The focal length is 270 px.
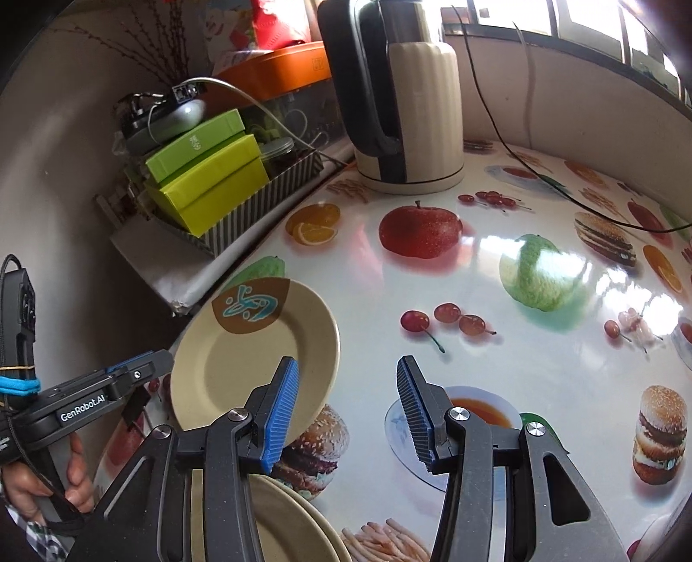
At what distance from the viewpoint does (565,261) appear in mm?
181

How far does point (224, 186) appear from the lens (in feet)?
1.030

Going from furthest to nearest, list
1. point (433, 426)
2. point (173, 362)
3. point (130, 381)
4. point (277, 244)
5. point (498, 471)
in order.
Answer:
point (277, 244) → point (173, 362) → point (130, 381) → point (498, 471) → point (433, 426)

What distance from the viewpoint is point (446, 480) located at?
11.6cm

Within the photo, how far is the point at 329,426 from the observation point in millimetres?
153

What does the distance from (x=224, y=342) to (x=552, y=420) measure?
0.251 meters

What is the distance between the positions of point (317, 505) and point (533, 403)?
5.78 inches

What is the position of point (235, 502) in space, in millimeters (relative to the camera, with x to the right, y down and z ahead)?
(-23, 45, 40)

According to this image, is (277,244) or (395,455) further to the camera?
(277,244)

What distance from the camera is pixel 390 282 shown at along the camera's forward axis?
0.213m

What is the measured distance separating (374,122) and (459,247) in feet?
0.432

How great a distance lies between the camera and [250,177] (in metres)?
0.338

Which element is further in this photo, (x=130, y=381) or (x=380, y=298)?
(x=380, y=298)

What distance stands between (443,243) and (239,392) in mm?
211

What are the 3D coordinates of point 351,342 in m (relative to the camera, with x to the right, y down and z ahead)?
(0.004, 0.035, 0.188)

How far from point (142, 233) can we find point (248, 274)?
45.2 centimetres

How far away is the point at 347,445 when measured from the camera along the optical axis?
0.470 ft

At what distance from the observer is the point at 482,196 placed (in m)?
0.261

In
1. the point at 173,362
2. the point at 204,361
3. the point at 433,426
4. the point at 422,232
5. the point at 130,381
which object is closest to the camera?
the point at 433,426

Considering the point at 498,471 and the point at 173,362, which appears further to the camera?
the point at 173,362

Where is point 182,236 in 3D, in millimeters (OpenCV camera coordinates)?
(-253, -89, 349)

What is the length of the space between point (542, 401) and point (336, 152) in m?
0.467

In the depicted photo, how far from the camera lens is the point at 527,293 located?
175mm
